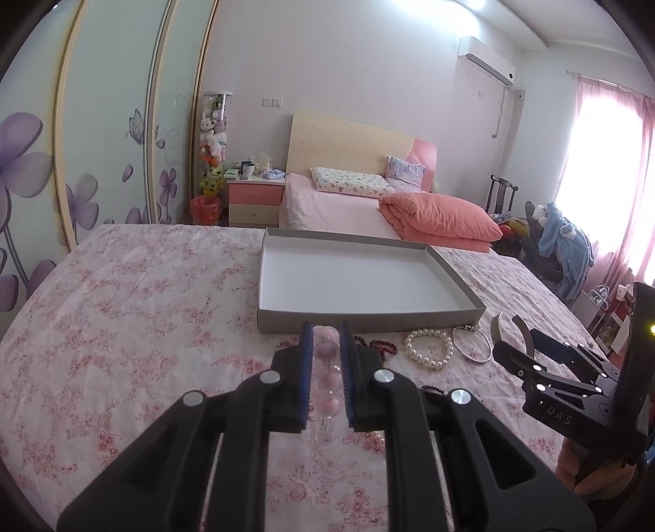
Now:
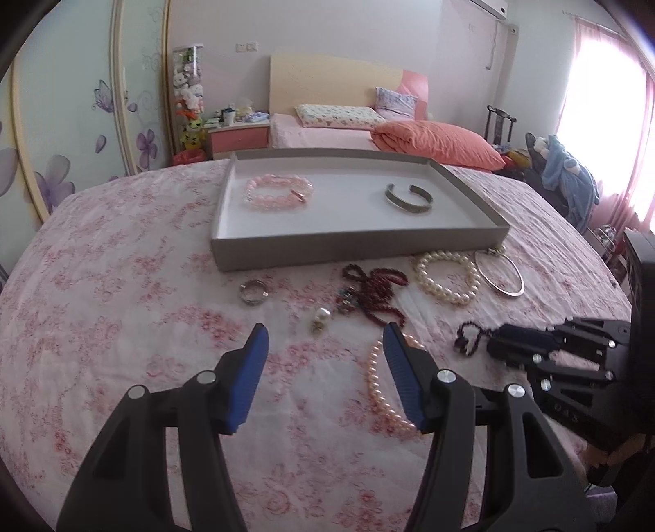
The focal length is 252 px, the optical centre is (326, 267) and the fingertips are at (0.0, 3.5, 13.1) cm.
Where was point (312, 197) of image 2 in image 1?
[330, 279]
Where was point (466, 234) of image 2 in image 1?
[448, 315]
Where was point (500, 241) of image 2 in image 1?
[477, 319]
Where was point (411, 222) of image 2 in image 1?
[405, 306]
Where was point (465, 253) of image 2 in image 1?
[445, 330]
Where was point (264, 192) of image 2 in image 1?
[291, 271]
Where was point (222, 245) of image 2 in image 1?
[264, 314]
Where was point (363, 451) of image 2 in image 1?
[358, 461]
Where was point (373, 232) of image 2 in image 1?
[375, 315]
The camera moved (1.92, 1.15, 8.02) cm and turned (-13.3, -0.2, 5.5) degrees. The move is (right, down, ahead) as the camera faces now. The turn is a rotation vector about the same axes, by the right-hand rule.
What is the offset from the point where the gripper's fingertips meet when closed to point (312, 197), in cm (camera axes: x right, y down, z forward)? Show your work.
In image 1: (330, 279)
Lens distortion: small
With the camera's turn undone = (330, 279) rotated by (13.3, 0.2, -5.5) degrees = (329, 220)
Shift in y = 220 - 197 = 23 px
Pixels from centre = 220 - 267 = -47 px
Depth = (focal length · move down - pixels from centre · move ahead) / shift = (252 · 1.15 - (-47) · 8.02) / 23 = (289.8 - (-376.94)) / 23 = 666.74 / 23 = 29.0 cm
Right of the camera = (x - centre x) · depth / focal length = (312 - 326) · 29.0 / 252 = -1.6 cm
Down from the camera = (y - centre y) · depth / focal length = (197 - 267) · 29.0 / 252 = -8.1 cm
From the fingertips = (right, down, depth) - fingertips = (-1.6, -8.1, 29.0) - (0.0, 3.5, 13.1) = (-1.6, -11.6, 15.9) cm
Between the fingers? no
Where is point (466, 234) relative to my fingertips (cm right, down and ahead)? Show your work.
In image 1: (448, 315)
Lens distortion: too large to triangulate
Depth by eye ≈ 22.9 cm
Right of the camera ≈ 14.4 cm
Down from the camera ≈ -3.4 cm
From the fingertips = (right, down, depth) - fingertips = (14.4, -3.4, 22.9) - (0.0, 3.5, 13.1) = (14.4, -6.9, 9.8) cm
Between the fingers? no
